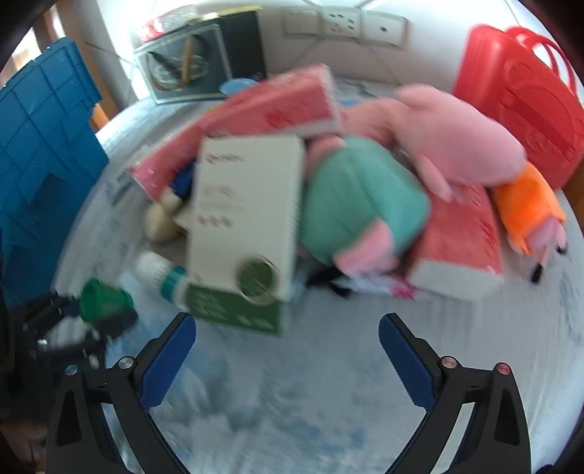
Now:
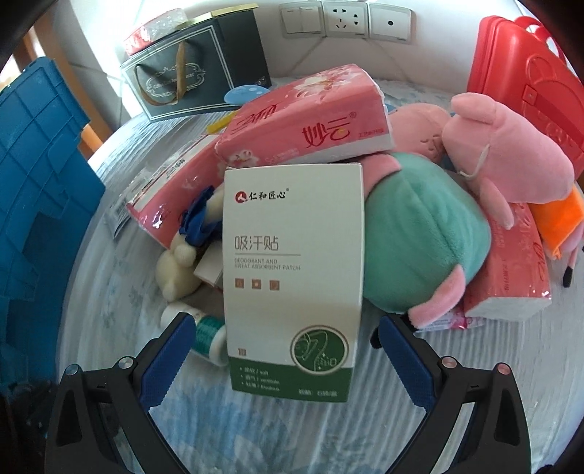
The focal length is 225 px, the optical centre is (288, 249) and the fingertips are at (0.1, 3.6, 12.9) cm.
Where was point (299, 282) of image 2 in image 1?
[245, 222]
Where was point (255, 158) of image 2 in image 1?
[229, 134]
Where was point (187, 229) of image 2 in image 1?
[174, 185]
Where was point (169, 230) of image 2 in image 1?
[161, 184]
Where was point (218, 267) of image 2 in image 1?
[191, 213]
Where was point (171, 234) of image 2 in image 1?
[161, 188]
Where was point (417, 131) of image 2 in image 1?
[371, 119]
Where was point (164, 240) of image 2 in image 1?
[155, 192]
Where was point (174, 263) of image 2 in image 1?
[160, 209]
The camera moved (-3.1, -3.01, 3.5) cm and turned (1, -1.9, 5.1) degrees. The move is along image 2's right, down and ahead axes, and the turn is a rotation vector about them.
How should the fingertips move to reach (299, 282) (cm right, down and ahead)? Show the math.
In image 1: (245, 222)
Lens distortion: small
Without the rotation = (245, 222) rotated by (-1, 1.9, -5.1) degrees = (251, 230)
Parallax in y = 230 - 282 = -52 px
Pixels from centre = 230 - 249 = -19 px
Depth = (focal length × move down - pixels from centre × move ahead) / parallax = (225 × (-3.01) - (-19) × 3.5) / (-52) = (-677.25 - (-66.5)) / (-52) = -610.75 / (-52) = 11.7 cm
Right of the camera = (x - centre x) × depth / focal length = (299 - 288) × 11.7 / 225 = 0.6 cm
Down from the camera = (y - centre y) × depth / focal length = (282 - 249) × 11.7 / 225 = 1.7 cm
Offset = (right, down, depth) - fingertips = (0.6, 1.7, 11.7) - (0.1, 3.6, 12.9) = (0.5, -1.9, -1.2) cm
If I closed now, would that point be between the fingertips? no
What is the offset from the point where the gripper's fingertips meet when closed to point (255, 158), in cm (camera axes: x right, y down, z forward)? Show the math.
In image 1: (229, 134)
Lens distortion: too large to triangulate
Depth by eye ≈ 13.9 cm
Right of the camera ≈ -2.2 cm
Down from the camera ≈ -6.0 cm
Offset = (right, down, depth) - fingertips = (-2.2, -6.0, 13.9) - (0.1, 3.6, 12.9) = (-2.3, -9.6, 1.0) cm
If I closed now, would that point be between the fingertips? no
